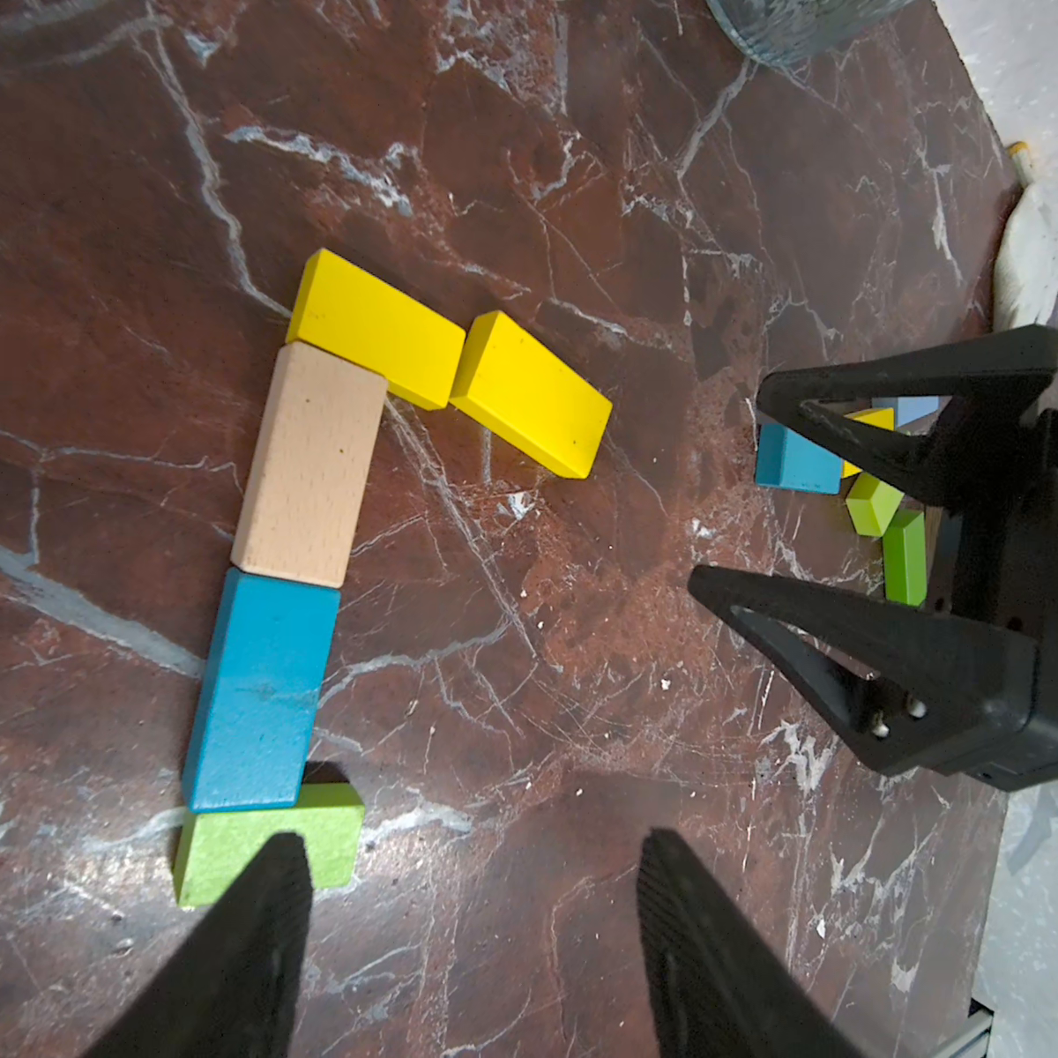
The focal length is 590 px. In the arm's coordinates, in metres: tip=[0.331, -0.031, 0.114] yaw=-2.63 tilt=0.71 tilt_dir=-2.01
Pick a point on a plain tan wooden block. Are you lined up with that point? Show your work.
Plain tan wooden block: pixel (304, 490)
Spot straight below the gripper: (297, 696)
Gap right in the picture ~ 0.003 m
Gap up in the picture ~ 0.054 m
Picture right, in the arm's axes = (cos(yaw), sin(yaw)) = (cos(-2.63), sin(-2.63)) = (-0.872, -0.490)
Picture up, in the arm's axes = (-sin(yaw), cos(yaw)) = (0.490, -0.872)
Move = gap right * picture right + gap up * picture up = 0.003 * (-0.872, -0.490) + 0.054 * (0.490, -0.872) = (0.024, -0.049) m
Target = tip + move = (0.331, -0.031) + (0.024, -0.049) = (0.355, -0.080) m
Distance to move = sqrt(0.024**2 + (-0.049)**2) = 0.055 m
Lined up (within 0.02 m)? 0.055 >= 0.02, so no
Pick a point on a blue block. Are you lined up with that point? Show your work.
Blue block: pixel (275, 626)
Spot straight below the gripper: (297, 696)
Gap right in the picture ~ -0.005 m
Gap up in the picture ~ 0.019 m
Picture right, in the arm's axes = (cos(yaw), sin(yaw)) = (cos(-2.63), sin(-2.63)) = (-0.872, -0.490)
Picture up, in the arm's axes = (-sin(yaw), cos(yaw)) = (0.490, -0.872)
Move = gap right * picture right + gap up * picture up = -0.005 * (-0.872, -0.490) + 0.019 * (0.490, -0.872) = (0.014, -0.014) m
Target = tip + move = (0.331, -0.031) + (0.014, -0.014) = (0.345, -0.045) m
Distance to move = sqrt(0.014**2 + (-0.014)**2) = 0.01980 m
Lined up (within 0.02 m)? 0.01980 < 0.02, so yes
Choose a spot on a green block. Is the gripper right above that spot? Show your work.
Green block: pixel (222, 839)
Spot straight below the gripper: (297, 696)
Gap right in the picture ~ -0.020 m
Gap up in the picture ~ -0.034 m
Picture right, in the arm's axes = (cos(yaw), sin(yaw)) = (cos(-2.63), sin(-2.63)) = (-0.872, -0.490)
Picture up, in the arm's axes = (-sin(yaw), cos(yaw)) = (0.490, -0.872)
Move = gap right * picture right + gap up * picture up = -0.020 * (-0.872, -0.490) + (-0.034) * (0.490, -0.872) = (0.001, 0.039) m
Target = tip + move = (0.331, -0.031) + (0.001, 0.039) = (0.332, 0.008) m
Distance to move = sqrt(0.001**2 + 0.039**2) = 0.039 m
Lined up (within 0.02 m)? 0.039 >= 0.02, so no
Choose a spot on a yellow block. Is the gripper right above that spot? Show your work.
Yellow block: pixel (357, 317)
Spot straight below the gripper: (297, 696)
Gap right in the picture ~ 0.019 m
Gap up in the picture ~ 0.099 m
Picture right, in the arm's axes = (cos(yaw), sin(yaw)) = (cos(-2.63), sin(-2.63)) = (-0.872, -0.490)
Picture up, in the arm's axes = (-sin(yaw), cos(yaw)) = (0.490, -0.872)
Move = gap right * picture right + gap up * picture up = 0.019 * (-0.872, -0.490) + 0.099 * (0.490, -0.872) = (0.032, -0.096) m
Target = tip + move = (0.331, -0.031) + (0.032, -0.096) = (0.363, -0.127) m
Distance to move = sqrt(0.032**2 + (-0.096)**2) = 0.101 m
Lined up (within 0.02 m)? 0.101 >= 0.02, so no
